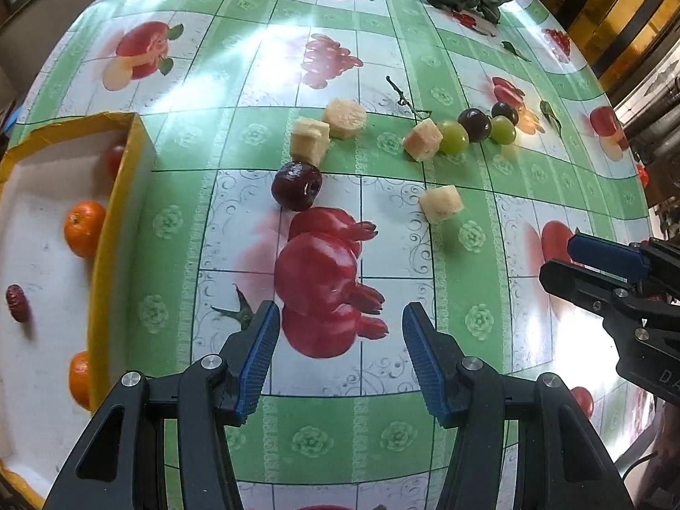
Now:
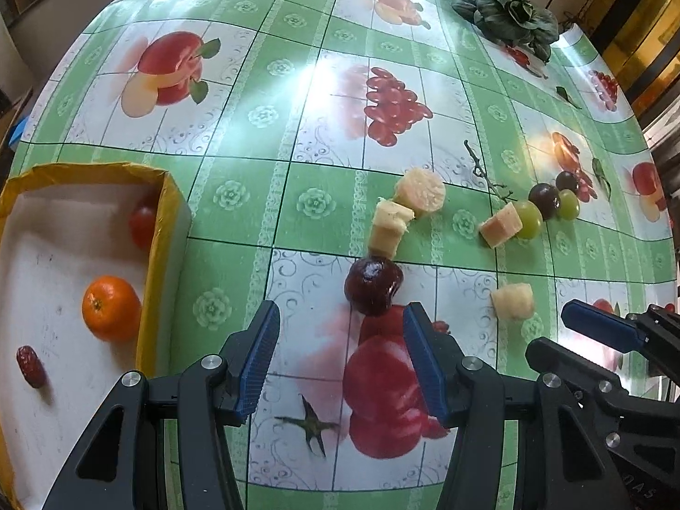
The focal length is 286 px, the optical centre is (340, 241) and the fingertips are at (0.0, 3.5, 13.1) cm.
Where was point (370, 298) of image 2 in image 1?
[291, 193]
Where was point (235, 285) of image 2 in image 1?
[187, 201]
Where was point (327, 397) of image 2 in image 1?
[259, 290]
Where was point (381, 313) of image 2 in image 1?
[303, 208]
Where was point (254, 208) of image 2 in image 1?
[206, 143]
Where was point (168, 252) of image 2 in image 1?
[133, 174]
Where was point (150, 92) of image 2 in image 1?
[126, 70]
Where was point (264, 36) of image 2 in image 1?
[220, 18]
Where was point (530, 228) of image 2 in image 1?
[456, 143]
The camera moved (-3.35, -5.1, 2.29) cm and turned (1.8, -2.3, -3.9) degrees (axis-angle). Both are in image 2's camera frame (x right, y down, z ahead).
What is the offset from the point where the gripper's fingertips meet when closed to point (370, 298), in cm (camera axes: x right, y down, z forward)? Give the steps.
Same point in image 1: (291, 193)
Lens distortion: small
Without the rotation = (291, 193) rotated by (-1.8, 2.3, 3.9) degrees = (306, 200)
Disparity in y = 200 - 298 = -98 px
Pixels from centre = 200 - 241 = -41 px
Depth = (focal length * move down - pixels from centre * move ahead) / disparity = (286 * (-5.1) - (-41) * 2.29) / (-98) = (-1458.6 - (-93.89)) / (-98) = -1364.71 / (-98) = 13.9 cm
Right of the camera = (x - centre x) * depth / focal length = (370 - 340) * 13.9 / 286 = 1.5 cm
Down from the camera = (y - centre y) * depth / focal length = (298 - 241) * 13.9 / 286 = 2.8 cm
From the fingertips = (right, down, depth) - fingertips = (1.5, 2.8, 13.9) - (0.0, 3.5, 13.1) = (1.5, -0.7, 0.8) cm
Between the fingers? maybe
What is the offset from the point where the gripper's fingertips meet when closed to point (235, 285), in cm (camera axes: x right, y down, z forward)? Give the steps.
Same point in image 1: (187, 201)
Lens distortion: too large to triangulate
Depth by eye ≈ 14.5 cm
Right of the camera ≈ -5.6 cm
Down from the camera ≈ 2.4 cm
From the fingertips = (right, down, depth) - fingertips = (-5.6, 2.4, 14.5) - (0.0, 3.5, 13.1) = (-5.6, -1.1, 1.4) cm
Between the fingers? no
